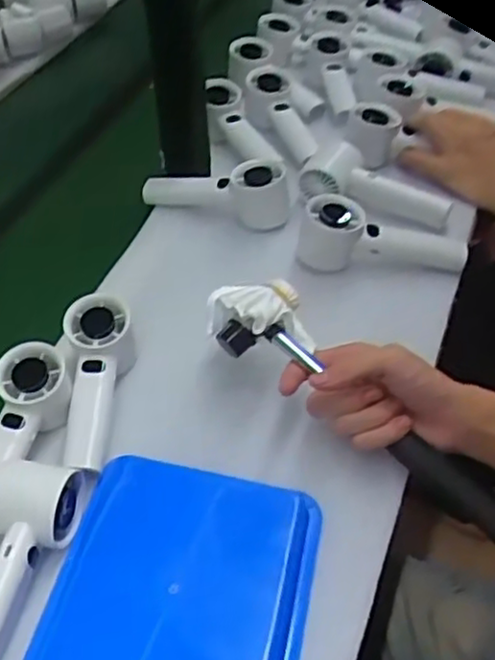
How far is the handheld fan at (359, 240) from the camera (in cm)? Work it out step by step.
Endpoints: (296, 243), (466, 243)
Physical size ≈ 17.1 cm
Size in the image = 466 − 296 = 170 px
Focal length ≈ 720 px
Distance = focal length × physical size / size in the image = 720 × 17.1 / 170 = 72.4 cm
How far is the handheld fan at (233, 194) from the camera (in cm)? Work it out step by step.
Endpoints: (142, 195), (289, 195)
Physical size ≈ 16.1 cm
Size in the image = 289 − 142 = 147 px
Distance = focal length × physical size / size in the image = 720 × 16.1 / 147 = 78.9 cm
